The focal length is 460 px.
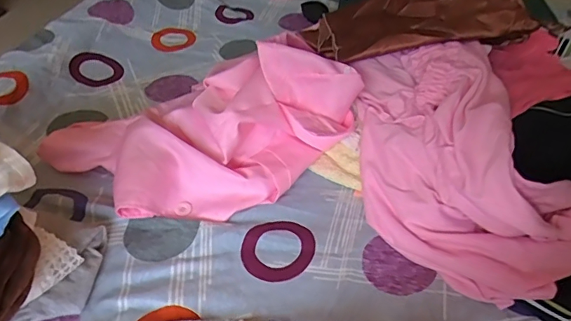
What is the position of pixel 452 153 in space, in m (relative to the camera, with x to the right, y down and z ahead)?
(0.194, -0.008, 0.538)

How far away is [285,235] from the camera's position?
0.597m

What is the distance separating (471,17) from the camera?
2.143ft

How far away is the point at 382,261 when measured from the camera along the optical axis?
0.578 metres

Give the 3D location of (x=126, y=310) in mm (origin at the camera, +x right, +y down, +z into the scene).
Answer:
(-175, 165, 512)

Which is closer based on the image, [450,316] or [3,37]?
[450,316]

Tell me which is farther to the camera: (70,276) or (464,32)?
(464,32)

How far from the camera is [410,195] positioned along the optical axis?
1.899ft

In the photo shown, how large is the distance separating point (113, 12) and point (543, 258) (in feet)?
2.834

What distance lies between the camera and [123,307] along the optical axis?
0.513 m

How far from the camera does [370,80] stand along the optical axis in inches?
26.66

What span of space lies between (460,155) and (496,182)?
0.054 meters

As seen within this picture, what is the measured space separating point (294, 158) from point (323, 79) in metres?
0.117

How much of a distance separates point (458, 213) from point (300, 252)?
198 millimetres

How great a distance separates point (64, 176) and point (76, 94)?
0.201 meters

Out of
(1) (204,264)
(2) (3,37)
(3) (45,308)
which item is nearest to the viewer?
(3) (45,308)

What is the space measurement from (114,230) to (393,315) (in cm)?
35.7

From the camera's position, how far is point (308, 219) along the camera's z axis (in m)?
0.622

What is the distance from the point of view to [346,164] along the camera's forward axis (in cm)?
68.1

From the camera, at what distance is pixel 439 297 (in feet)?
1.782

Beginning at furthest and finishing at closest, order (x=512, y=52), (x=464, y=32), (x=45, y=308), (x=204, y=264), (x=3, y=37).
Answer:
(x=3, y=37) → (x=512, y=52) → (x=464, y=32) → (x=204, y=264) → (x=45, y=308)

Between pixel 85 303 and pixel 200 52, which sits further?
pixel 200 52

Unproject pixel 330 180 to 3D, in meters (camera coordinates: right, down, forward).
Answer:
(0.065, 0.029, 0.672)
